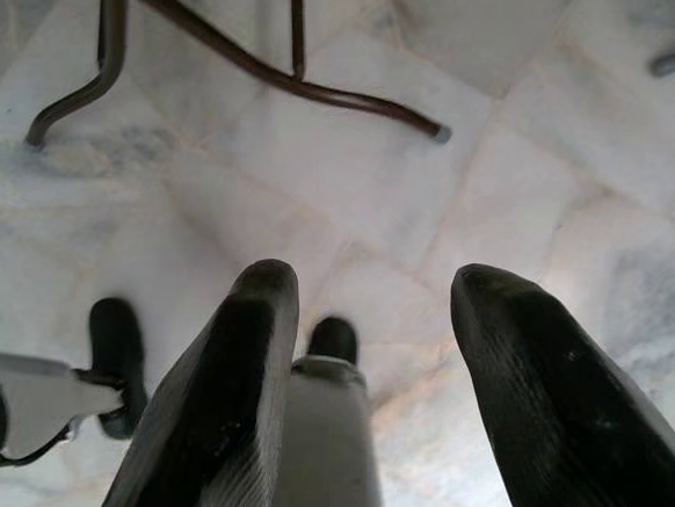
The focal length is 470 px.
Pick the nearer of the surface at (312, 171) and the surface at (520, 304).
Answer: The surface at (520, 304).
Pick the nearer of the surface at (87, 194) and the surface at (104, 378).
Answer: The surface at (104, 378).
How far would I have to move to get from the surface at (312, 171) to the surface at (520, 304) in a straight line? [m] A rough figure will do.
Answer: Approximately 0.64 m.
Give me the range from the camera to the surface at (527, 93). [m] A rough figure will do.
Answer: Approximately 0.70 m.
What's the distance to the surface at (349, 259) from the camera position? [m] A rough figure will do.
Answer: Approximately 0.68 m.
